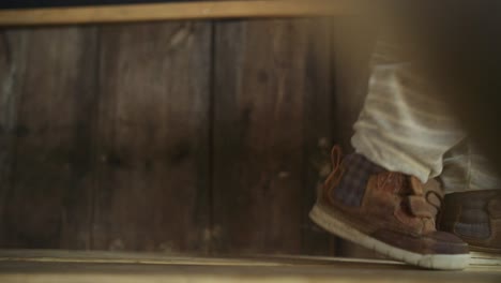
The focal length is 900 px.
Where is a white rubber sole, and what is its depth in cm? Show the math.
Pixel: (382, 247)
Endpoints: (309, 217), (464, 268)
Size in the image = √((464 − 309)² + (268 − 217)²) = 163 px
Actual size ≈ 15.4 cm
Depth = focal length × actual size / size in the image = 900 × 15.4 / 163 = 85.0 cm
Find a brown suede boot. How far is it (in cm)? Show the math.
Pixel: (386, 213)
Endpoints: (327, 181), (468, 261)
Size in the image = √((468 − 327)² + (261 − 181)²) = 162 px
Actual size ≈ 15.7 cm
Depth = focal length × actual size / size in the image = 900 × 15.7 / 162 = 87.2 cm
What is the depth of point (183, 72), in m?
1.274
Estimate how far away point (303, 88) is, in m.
1.247
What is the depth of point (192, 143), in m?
1.256
